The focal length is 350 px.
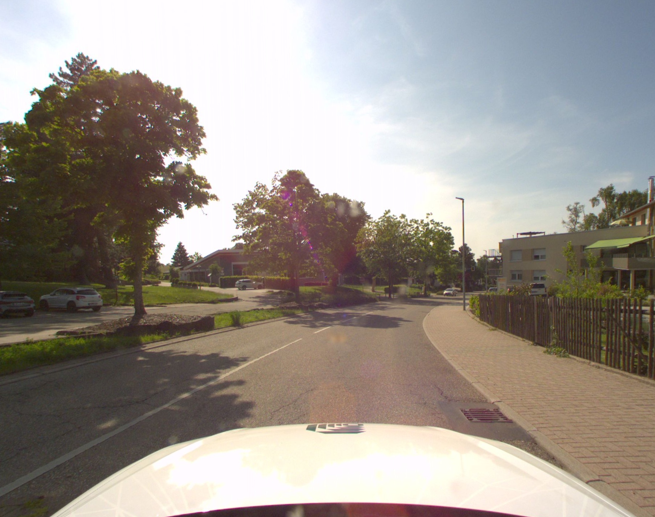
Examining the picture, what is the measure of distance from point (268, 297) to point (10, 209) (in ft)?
79.1

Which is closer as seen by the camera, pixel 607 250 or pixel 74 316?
pixel 74 316

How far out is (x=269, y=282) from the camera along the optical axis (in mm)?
56733

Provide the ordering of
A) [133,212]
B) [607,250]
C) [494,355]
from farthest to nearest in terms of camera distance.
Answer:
[607,250] → [133,212] → [494,355]

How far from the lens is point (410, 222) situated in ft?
145

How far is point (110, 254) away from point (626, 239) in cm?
5408

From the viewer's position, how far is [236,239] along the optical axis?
1741 inches

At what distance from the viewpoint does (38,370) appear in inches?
266

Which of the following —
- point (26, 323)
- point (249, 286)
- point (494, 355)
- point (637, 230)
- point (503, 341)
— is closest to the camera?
point (494, 355)

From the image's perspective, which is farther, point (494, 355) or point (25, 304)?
point (25, 304)

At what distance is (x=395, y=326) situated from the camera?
50.2 feet

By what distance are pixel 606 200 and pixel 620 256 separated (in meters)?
29.8

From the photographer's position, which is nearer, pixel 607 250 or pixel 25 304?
pixel 25 304

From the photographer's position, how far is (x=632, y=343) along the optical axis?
5.39 metres

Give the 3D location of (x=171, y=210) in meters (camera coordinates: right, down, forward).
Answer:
(-5.30, -1.57, 12.13)

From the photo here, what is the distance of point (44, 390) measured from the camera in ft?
18.3

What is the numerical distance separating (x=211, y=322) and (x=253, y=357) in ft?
21.0

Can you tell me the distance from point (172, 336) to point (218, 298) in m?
22.8

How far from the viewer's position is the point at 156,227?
45.6 ft

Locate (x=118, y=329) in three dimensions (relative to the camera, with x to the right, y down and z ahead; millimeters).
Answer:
(-6609, 2247, 10935)

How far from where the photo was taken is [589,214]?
59451 mm

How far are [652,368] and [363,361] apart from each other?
4.78 m

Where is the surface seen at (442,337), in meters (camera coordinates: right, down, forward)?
(3.69, 2.52, 11.06)
